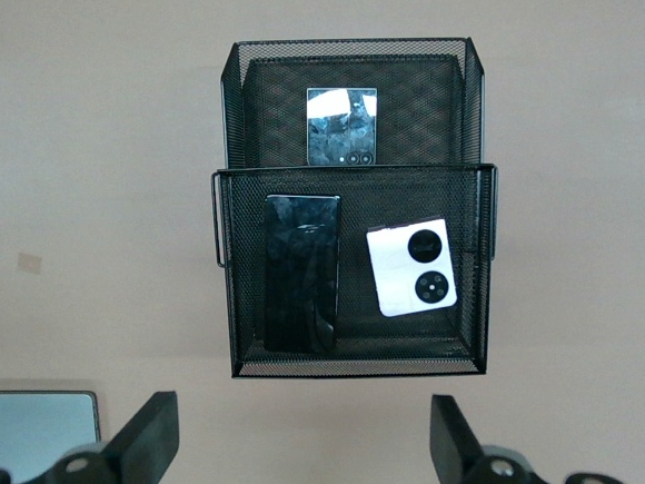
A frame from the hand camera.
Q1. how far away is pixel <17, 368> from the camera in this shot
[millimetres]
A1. I'd say 589 mm.

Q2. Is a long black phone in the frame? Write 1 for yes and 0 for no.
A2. 1

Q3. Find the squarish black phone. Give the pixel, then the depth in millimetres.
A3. <341, 127>, 519 mm

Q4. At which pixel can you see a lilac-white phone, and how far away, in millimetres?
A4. <413, 267>, 402 mm

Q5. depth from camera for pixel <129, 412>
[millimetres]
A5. 592 mm.

